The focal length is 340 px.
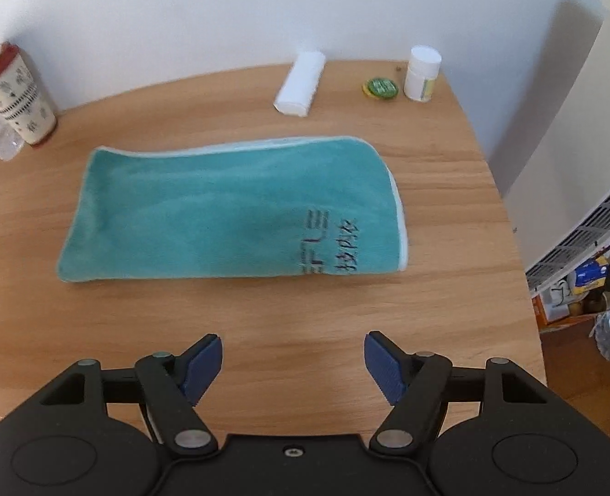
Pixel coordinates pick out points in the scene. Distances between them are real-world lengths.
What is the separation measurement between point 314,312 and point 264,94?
30.0cm

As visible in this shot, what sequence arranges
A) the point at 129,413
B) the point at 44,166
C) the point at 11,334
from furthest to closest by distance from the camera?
the point at 44,166
the point at 11,334
the point at 129,413

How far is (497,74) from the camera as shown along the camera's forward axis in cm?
45.0

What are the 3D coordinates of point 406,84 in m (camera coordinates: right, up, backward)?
(0.135, 0.214, -0.399)

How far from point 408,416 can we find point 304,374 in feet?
0.750

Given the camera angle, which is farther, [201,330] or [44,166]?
[44,166]

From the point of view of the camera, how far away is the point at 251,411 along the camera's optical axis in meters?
0.266

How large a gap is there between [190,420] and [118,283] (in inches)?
12.20

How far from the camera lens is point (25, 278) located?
1.069ft

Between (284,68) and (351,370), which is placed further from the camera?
(284,68)

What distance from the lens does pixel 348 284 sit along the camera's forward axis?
1.027 feet

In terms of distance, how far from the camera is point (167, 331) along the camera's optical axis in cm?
29.7

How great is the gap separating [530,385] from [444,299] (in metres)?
0.244

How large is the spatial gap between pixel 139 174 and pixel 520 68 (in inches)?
23.80

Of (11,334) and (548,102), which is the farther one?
(548,102)

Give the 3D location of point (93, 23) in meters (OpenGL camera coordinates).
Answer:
(-0.286, 0.315, -0.329)

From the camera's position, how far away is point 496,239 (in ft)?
1.081

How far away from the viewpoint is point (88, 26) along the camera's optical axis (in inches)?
13.00

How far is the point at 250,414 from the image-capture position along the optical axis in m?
0.265

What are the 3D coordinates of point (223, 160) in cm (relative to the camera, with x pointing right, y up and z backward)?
(-9.2, 10.0, -37.5)

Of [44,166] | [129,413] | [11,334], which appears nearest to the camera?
[129,413]

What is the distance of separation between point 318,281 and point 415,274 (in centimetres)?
9.3

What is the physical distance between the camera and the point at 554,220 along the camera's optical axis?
0.428 metres
